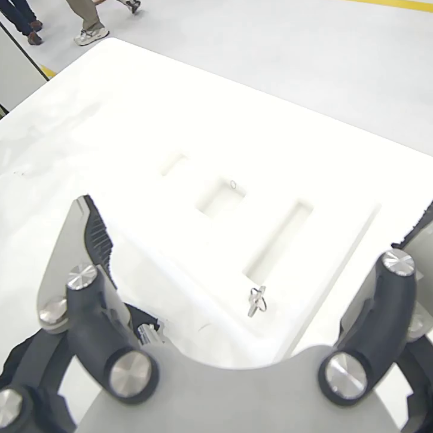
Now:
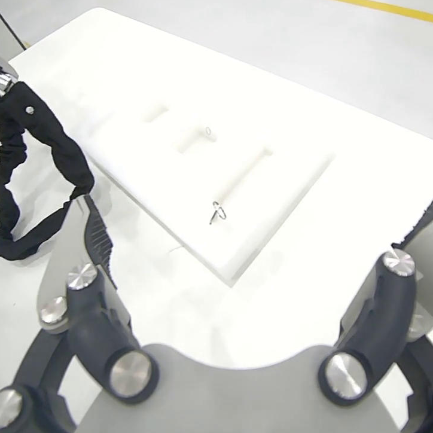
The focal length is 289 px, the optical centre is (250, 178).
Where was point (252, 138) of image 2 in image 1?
[284, 191]
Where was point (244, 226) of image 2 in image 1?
[284, 307]
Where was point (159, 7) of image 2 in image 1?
[171, 22]
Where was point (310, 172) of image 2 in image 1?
[355, 233]
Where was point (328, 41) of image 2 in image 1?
[345, 45]
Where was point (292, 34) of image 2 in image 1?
[307, 40]
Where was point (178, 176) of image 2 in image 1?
[205, 241]
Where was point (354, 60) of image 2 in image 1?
[375, 63]
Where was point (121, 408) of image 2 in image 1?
on the gripper
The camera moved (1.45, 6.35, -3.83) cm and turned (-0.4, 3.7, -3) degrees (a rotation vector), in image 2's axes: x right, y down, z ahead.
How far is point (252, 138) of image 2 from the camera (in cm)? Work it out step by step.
In image 1: (284, 191)
Lens distortion: small
Corrected for the turn = (284, 191) rotated by (0.4, -3.7, 3) degrees = (265, 190)
Shift in y = 190 − 138 = 52 px
Pixels from centre = 190 − 178 = 12 px
Depth = (focal length × move down − pixels from centre × move ahead) / shift = (289 × 6.35 − 12 × (-3.83)) / 52 = (1835.15 − (-45.96)) / 52 = 1881.11 / 52 = 36.2 cm
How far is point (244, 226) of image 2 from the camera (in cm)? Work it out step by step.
In image 1: (284, 307)
Lens distortion: small
Corrected for the turn = (284, 307) rotated by (0.4, -3.7, 3) degrees = (258, 305)
Shift in y = 305 − 226 = 79 px
Pixels from centre = 305 − 178 = 127 px
Depth = (focal length × move down − pixels from centre × move ahead) / shift = (289 × 6.35 − 127 × (-3.83)) / 79 = (1835.15 − (-486.41)) / 79 = 2321.56 / 79 = 29.4 cm
